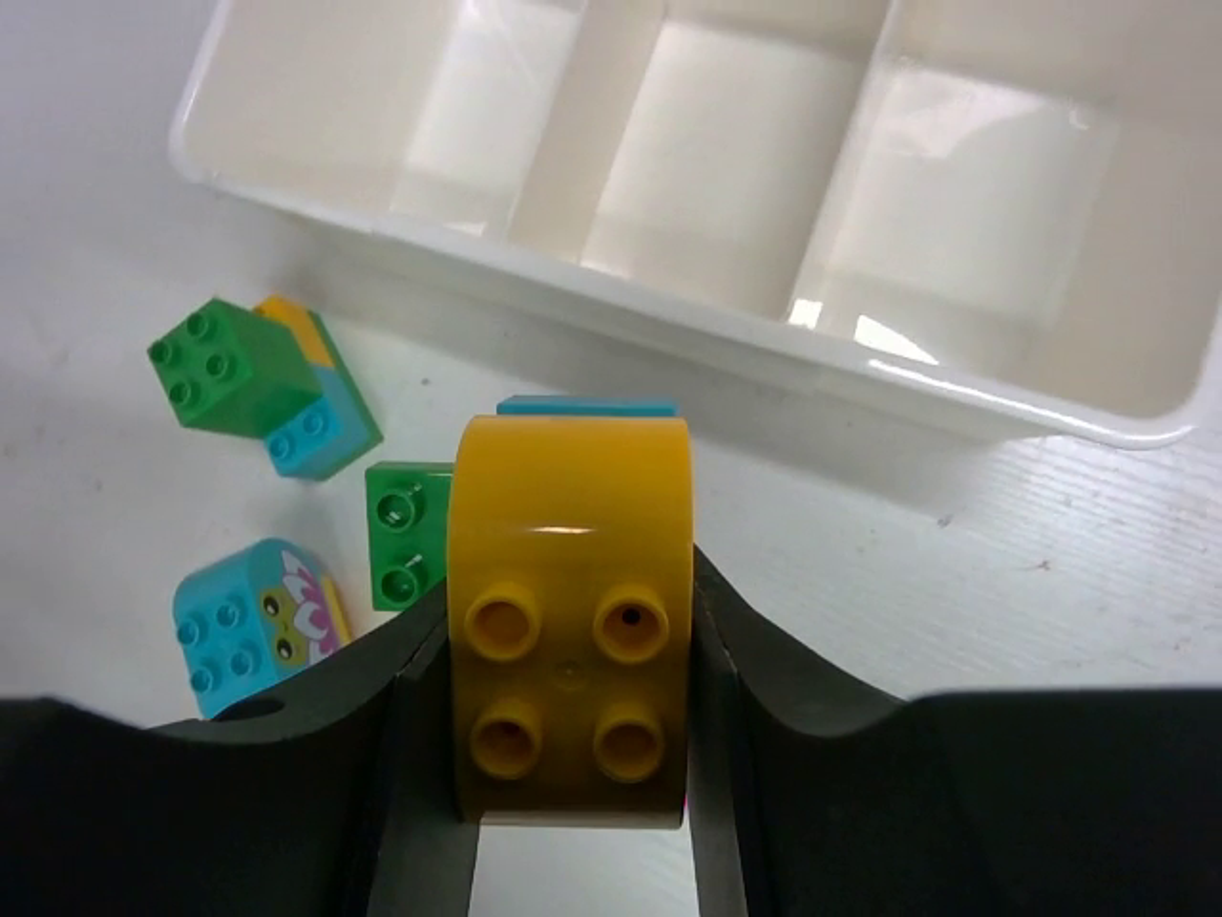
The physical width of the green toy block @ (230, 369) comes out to 0.050 m.
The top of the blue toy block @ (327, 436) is 0.032 m above the tabletop.
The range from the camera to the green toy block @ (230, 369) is 0.238 m.
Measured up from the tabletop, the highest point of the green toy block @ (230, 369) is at 0.070 m.
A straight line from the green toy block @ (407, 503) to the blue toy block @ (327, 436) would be 0.136 m long.
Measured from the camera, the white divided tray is 0.253 m away.
